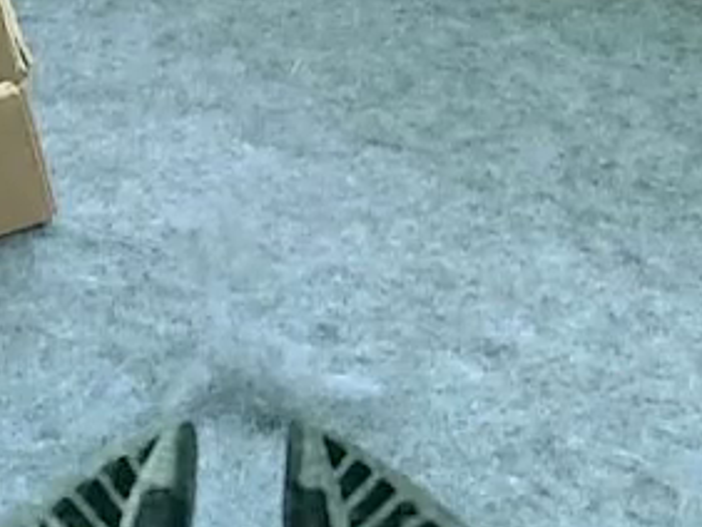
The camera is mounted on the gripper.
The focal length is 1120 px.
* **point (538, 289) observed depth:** 25 cm
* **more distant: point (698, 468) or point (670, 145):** Point (670, 145)
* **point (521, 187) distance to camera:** 27 cm
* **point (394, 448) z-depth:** 22 cm
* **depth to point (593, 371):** 23 cm
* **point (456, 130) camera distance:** 29 cm
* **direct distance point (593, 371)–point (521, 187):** 6 cm
